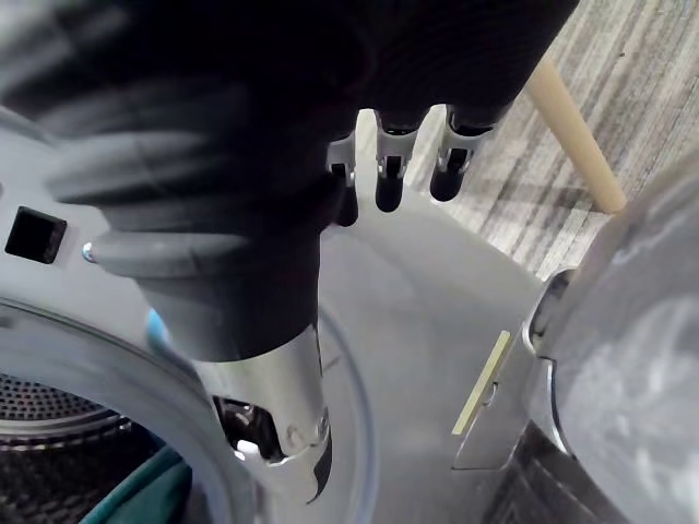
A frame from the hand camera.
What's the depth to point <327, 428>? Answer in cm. Maybe 8.9 cm.
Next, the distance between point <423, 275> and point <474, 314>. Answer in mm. My estimate is 65 mm.
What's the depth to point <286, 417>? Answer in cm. Around 7.4 cm.
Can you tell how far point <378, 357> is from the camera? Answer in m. 0.208 m from the camera.
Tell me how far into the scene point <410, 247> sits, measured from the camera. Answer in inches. The camera is 8.0 in from point <410, 247>.
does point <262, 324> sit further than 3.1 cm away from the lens yes
